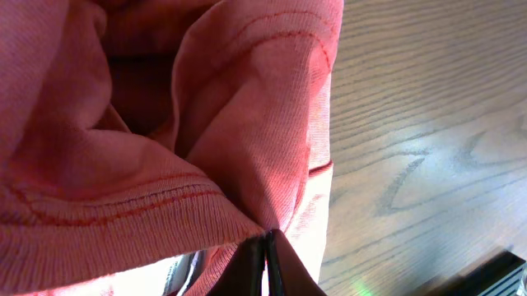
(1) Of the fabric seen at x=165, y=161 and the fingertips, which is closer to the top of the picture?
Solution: the fabric seen at x=165, y=161
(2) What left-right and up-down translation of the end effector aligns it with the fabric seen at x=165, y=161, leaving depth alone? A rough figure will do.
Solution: left: 3cm, up: 3cm
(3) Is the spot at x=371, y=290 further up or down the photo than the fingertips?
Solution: down
